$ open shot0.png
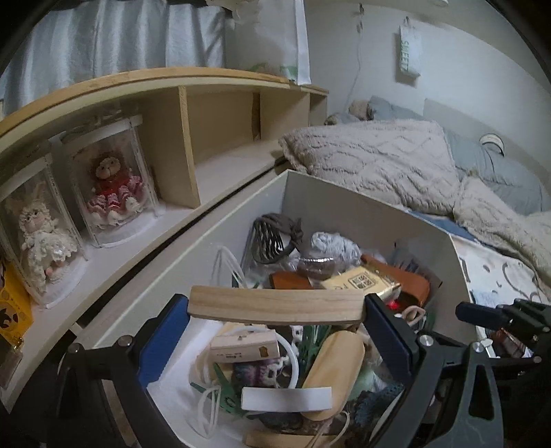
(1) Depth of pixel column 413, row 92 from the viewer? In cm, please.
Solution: Its depth is about 75.6 cm.
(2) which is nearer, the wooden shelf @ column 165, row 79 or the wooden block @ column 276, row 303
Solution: The wooden block, I think.
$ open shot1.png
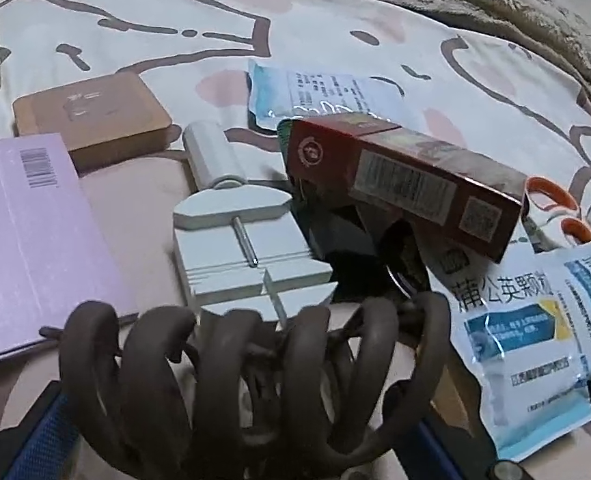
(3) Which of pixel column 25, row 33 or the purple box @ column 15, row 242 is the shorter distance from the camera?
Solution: The purple box @ column 15, row 242 is closer to the camera.
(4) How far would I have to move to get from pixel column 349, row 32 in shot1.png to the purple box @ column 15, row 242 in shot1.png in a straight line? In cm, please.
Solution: ~30.5 cm
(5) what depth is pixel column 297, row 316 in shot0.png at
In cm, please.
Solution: Pixel column 297, row 316 in shot0.png sits about 10.5 cm away.
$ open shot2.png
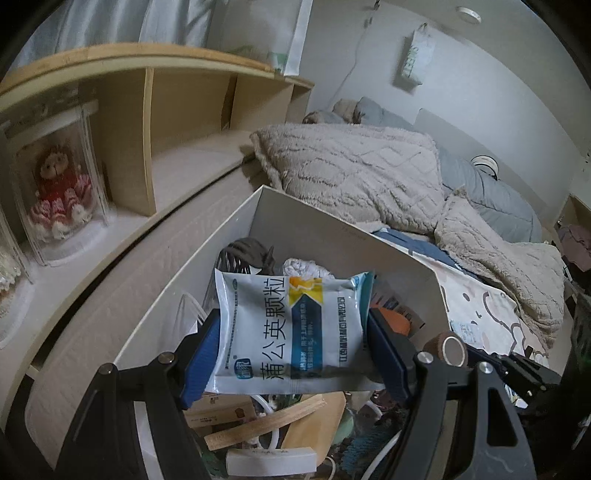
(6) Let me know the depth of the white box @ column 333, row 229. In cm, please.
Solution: The depth is 27.8 cm.
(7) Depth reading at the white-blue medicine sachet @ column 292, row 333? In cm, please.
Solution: It's about 10.5 cm away.
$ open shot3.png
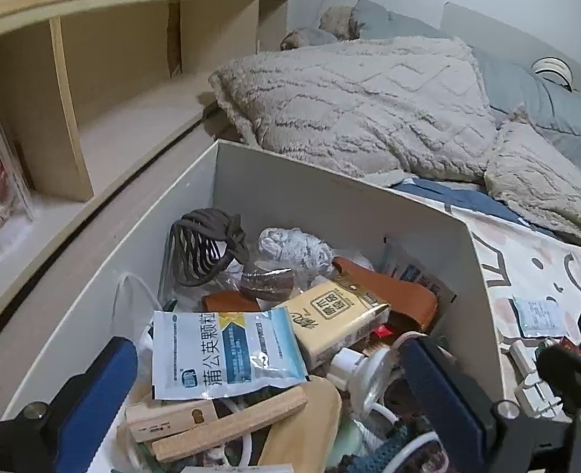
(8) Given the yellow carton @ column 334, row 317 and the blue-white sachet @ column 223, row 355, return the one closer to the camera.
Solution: The blue-white sachet, I think.
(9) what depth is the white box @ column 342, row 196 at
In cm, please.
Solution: The depth is 31.4 cm.
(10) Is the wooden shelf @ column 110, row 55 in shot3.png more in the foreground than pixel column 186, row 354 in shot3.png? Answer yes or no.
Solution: no
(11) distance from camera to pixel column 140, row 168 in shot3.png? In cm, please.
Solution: Maybe 50.9 cm.
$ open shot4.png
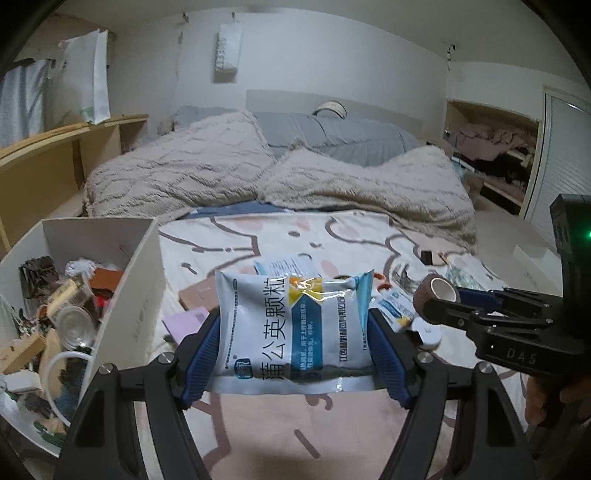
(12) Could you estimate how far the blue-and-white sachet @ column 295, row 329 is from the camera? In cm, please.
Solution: Its depth is about 10.6 cm.
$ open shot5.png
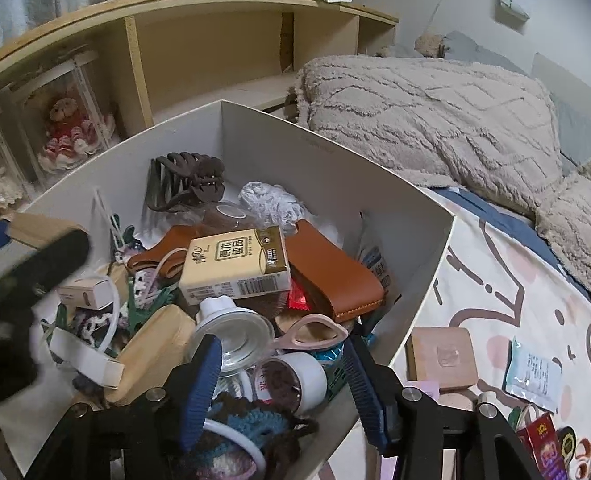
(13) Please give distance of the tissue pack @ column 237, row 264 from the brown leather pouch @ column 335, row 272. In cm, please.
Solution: approx 7.3 cm
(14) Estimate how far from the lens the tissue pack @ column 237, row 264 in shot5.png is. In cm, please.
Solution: Around 17.6 cm.
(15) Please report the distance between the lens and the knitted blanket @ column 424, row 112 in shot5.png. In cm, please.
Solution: That's 40.9 cm.
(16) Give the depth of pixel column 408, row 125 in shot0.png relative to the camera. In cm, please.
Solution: Around 56.7 cm.
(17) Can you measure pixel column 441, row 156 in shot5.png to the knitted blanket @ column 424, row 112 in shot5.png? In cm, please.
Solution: About 8.4 cm.
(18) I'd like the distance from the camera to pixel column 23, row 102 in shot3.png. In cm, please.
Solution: Around 28.9 cm.
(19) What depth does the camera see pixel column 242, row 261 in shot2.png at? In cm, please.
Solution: About 22.0 cm.
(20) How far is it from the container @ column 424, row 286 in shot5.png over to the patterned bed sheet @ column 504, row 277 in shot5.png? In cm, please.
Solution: Straight line: 25.8 cm.
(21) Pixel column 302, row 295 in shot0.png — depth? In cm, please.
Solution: Roughly 11.1 cm.
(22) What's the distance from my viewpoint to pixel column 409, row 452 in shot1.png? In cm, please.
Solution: Estimated at 9.3 cm.
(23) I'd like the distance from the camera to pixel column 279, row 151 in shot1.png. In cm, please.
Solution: The camera is 20.4 cm from pixel column 279, row 151 in shot1.png.
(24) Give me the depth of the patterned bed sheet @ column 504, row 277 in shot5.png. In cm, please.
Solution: Looks like 29.6 cm.
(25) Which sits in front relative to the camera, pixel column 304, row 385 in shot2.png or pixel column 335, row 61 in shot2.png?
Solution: Should be pixel column 304, row 385 in shot2.png.
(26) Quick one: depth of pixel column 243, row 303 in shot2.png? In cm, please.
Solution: Around 11.1 cm.
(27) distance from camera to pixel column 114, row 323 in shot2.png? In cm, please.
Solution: 21.7 cm, roughly.
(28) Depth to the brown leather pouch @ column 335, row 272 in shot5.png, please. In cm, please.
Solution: The depth is 20.2 cm.
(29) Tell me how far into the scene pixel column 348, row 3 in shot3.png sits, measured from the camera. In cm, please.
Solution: Roughly 96.8 cm.
